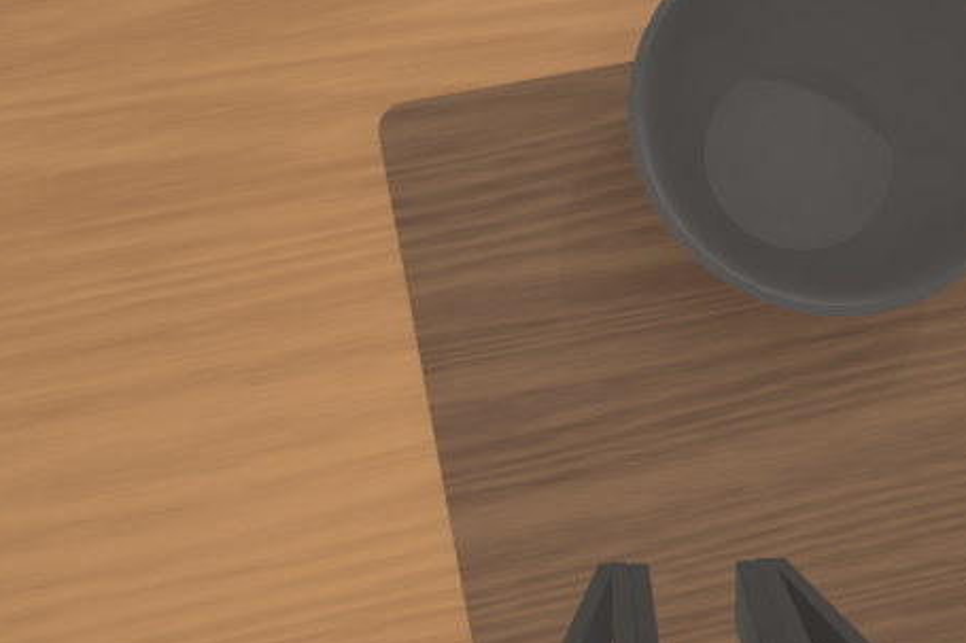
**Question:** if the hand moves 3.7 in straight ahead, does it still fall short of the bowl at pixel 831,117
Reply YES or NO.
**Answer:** YES

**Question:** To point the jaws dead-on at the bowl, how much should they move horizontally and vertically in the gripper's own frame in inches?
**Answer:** 2.7 in to the right / 1.6 in up

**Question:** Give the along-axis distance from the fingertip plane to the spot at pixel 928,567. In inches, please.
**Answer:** 6.4 in

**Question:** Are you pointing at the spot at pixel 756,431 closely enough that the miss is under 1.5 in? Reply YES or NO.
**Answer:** NO

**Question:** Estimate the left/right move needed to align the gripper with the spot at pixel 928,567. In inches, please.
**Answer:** 3.7 in to the right

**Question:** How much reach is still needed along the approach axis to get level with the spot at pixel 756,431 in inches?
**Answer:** 7.0 in

